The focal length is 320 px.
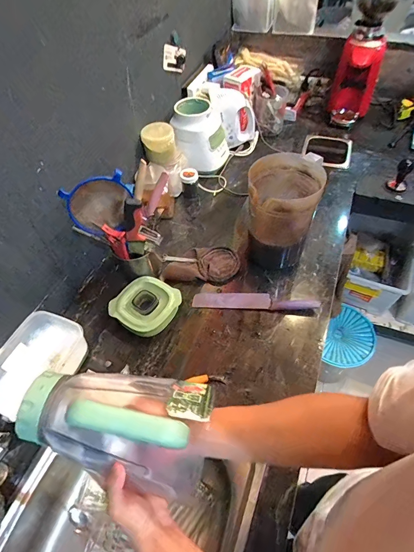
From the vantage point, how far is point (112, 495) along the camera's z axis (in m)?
0.39

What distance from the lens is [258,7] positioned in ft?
3.99

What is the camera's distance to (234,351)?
2.316ft

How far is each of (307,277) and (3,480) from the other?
2.489ft

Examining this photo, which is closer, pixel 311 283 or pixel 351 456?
pixel 351 456

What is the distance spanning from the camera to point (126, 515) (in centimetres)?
38.5

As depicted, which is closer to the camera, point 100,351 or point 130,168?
point 100,351

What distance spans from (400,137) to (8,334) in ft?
4.45

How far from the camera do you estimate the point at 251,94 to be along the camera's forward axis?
1.11 m

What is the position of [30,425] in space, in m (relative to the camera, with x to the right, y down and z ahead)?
(-0.228, 0.193, 0.416)

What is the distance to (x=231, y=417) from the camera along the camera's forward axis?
0.40 m

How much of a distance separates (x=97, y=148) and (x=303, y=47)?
94.1 cm

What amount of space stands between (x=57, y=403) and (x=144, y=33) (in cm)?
87.6

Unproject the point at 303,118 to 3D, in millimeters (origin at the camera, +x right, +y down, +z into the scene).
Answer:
(391, -637, 1305)

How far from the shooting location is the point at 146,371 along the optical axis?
697mm

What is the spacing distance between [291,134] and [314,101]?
0.15 metres

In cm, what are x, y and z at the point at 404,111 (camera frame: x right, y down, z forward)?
(74.5, -62.2, 122.1)

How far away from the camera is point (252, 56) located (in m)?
1.26

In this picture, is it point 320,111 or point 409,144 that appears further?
point 320,111

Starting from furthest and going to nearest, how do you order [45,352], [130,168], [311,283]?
[130,168]
[311,283]
[45,352]

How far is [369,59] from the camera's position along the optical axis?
1100 millimetres

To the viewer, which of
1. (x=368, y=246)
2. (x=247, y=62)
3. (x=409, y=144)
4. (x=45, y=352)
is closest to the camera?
(x=45, y=352)

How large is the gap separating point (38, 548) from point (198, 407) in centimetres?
49.2
